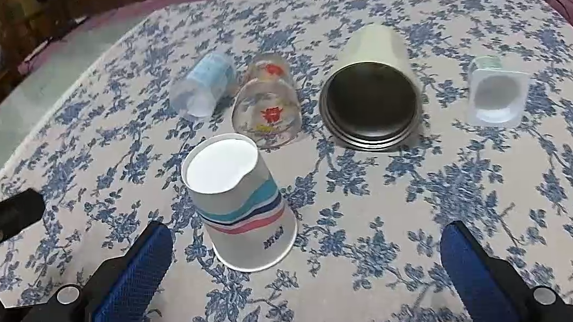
Question: Should a centred tool travel away from or towards the right side of the frame to grab the cream steel-lined tumbler?
Answer: towards

Question: If the two objects were actually the same size, which would look smaller in the image, the cream steel-lined tumbler or the white paper cup at (243, 206)?
Answer: the cream steel-lined tumbler

Question: Want the cream steel-lined tumbler closer to the image centre? Push it from which side, right or left?
Answer: right

